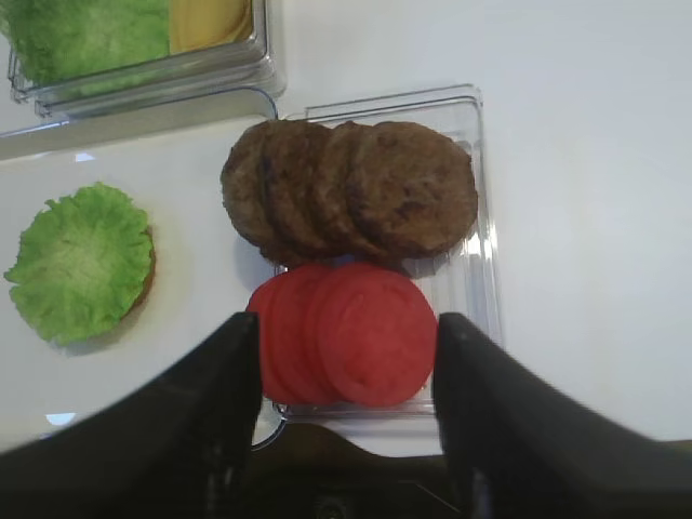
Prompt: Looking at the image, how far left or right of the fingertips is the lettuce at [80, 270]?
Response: Around 19.3 centimetres left.

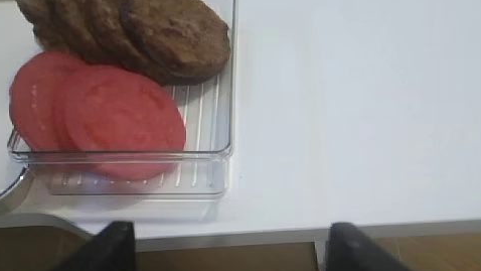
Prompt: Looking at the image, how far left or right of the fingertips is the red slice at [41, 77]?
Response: Around 11.9 centimetres left.

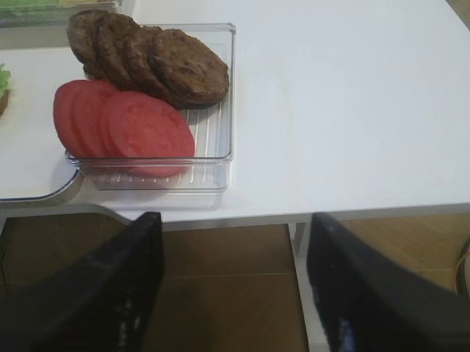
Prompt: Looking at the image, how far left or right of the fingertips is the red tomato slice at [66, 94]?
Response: Around 13.6 centimetres left.

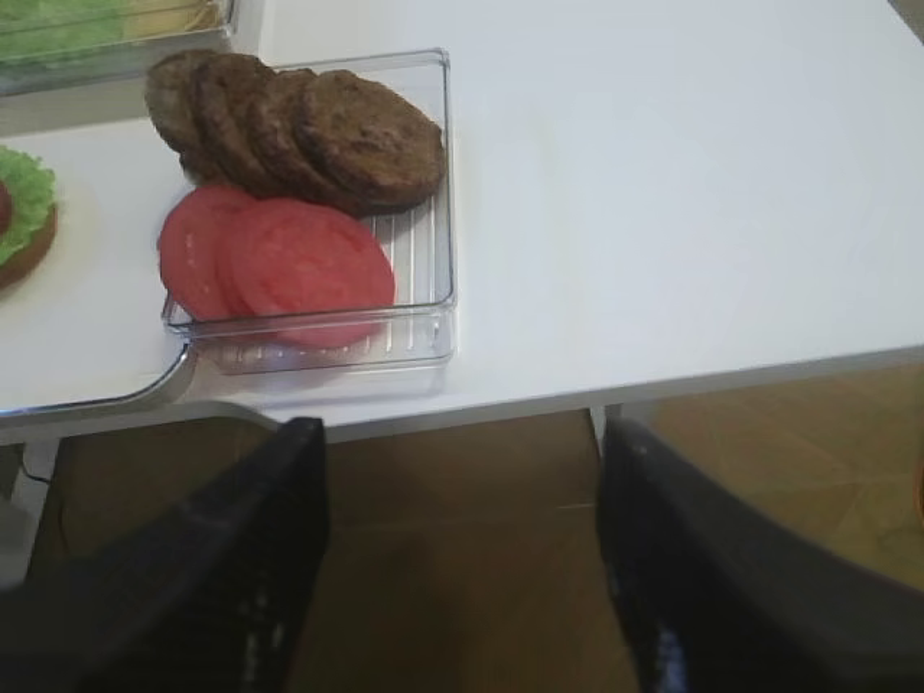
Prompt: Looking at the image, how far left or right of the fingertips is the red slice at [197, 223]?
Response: Around 12.7 centimetres left.

